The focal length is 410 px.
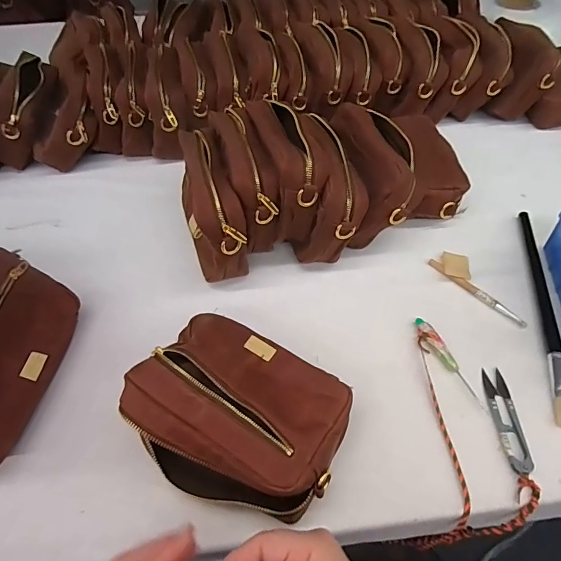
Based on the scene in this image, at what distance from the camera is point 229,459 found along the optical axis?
309 millimetres

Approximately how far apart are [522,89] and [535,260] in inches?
13.86

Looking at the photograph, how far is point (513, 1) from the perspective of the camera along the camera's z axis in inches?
42.57

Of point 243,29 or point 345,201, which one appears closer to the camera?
point 345,201

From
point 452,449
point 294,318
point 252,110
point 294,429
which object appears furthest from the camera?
point 252,110

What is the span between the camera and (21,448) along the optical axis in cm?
39.5

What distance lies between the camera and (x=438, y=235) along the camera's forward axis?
1.854 feet

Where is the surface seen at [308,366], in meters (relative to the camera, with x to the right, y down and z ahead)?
(0.026, 0.080, 0.380)

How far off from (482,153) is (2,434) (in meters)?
0.770

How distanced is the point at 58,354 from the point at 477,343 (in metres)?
0.456

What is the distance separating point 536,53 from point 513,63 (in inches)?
1.36

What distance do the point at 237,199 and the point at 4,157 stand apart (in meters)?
0.480

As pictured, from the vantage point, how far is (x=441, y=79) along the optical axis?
0.675 meters

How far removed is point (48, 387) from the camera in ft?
1.400

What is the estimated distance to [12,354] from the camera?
387 mm

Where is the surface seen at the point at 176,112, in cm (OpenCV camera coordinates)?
(-16.0, -26.1, 63.1)

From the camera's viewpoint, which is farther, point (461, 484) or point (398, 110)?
point (398, 110)

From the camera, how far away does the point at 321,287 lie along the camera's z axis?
507 millimetres

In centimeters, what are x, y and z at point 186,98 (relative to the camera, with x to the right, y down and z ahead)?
(-14.7, -28.4, 63.7)

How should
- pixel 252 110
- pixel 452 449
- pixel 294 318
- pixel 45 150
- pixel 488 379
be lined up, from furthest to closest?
pixel 45 150 > pixel 252 110 > pixel 294 318 > pixel 488 379 > pixel 452 449

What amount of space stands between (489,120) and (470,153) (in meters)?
0.124

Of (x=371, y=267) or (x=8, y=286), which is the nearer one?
(x=8, y=286)

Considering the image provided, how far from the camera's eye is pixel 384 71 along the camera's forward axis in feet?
2.205
